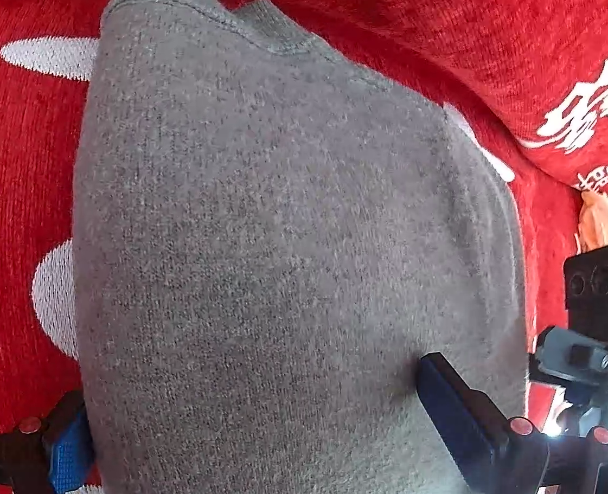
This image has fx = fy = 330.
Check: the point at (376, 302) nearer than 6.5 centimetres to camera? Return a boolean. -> false
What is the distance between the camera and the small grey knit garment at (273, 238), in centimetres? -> 9.4 centimetres
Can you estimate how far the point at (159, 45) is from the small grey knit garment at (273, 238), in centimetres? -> 7.2 centimetres
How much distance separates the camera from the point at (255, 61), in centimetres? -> 10.6 centimetres
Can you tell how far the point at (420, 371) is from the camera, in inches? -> 4.5 inches
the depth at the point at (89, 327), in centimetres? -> 6.7 centimetres
